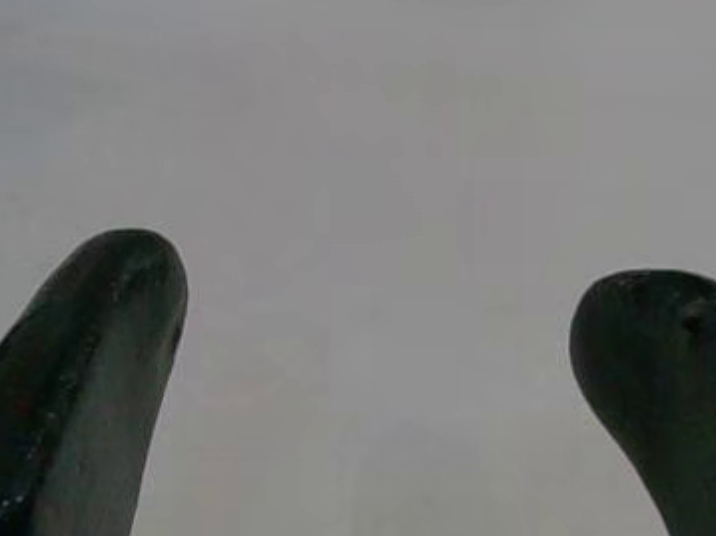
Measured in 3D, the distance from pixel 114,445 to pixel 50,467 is 0.014 m.
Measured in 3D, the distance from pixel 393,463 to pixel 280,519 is 0.025 m.
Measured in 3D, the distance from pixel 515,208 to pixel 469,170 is 0.023 m.
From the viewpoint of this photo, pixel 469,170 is 0.252 m away.
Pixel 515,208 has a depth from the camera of 0.237 m.
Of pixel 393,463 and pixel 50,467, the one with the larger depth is pixel 393,463.
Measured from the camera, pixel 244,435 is 0.162 m away.
